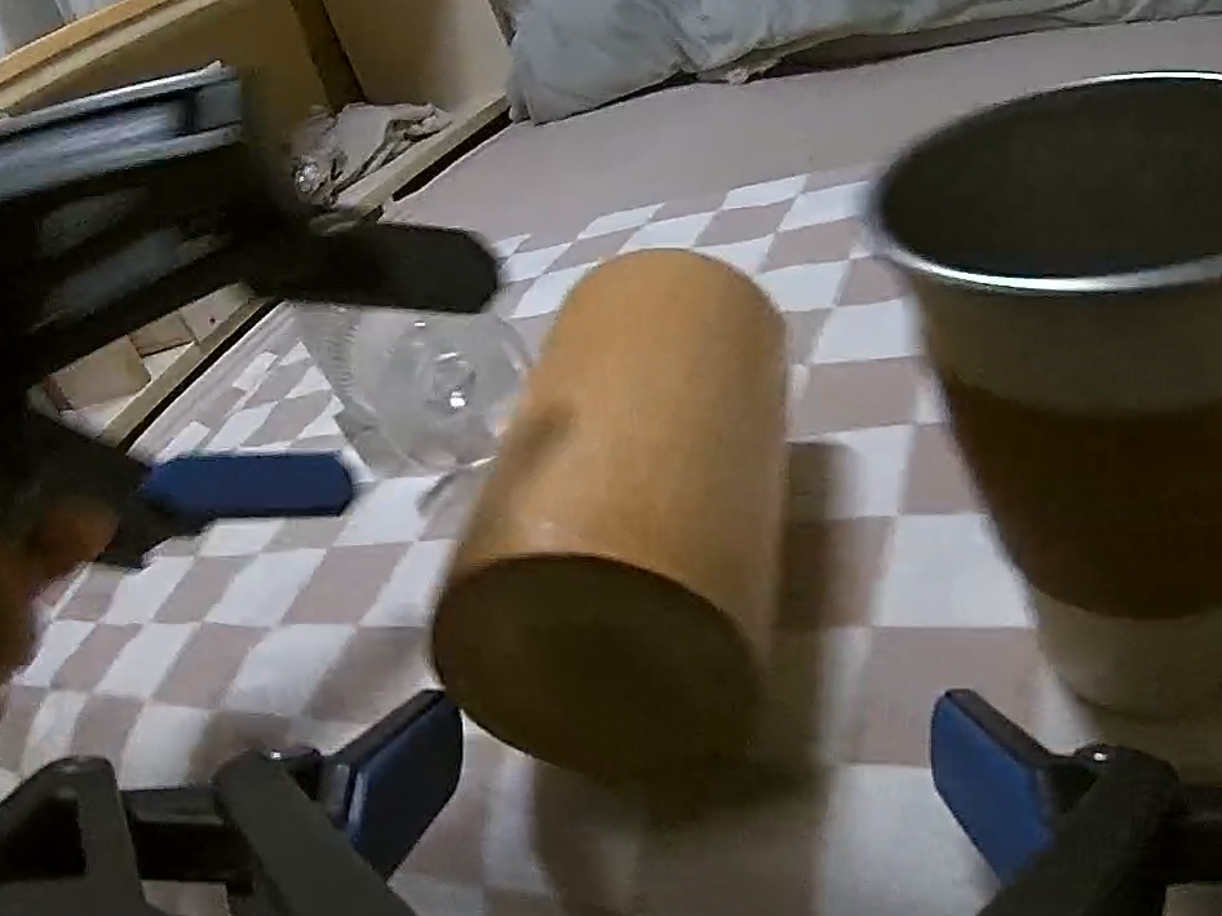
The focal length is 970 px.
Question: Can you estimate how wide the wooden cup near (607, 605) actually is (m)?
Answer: 0.062 metres

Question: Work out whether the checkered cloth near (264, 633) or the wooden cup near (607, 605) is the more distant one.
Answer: the checkered cloth

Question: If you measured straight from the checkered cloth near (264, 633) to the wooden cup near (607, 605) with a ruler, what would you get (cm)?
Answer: 18.8 centimetres

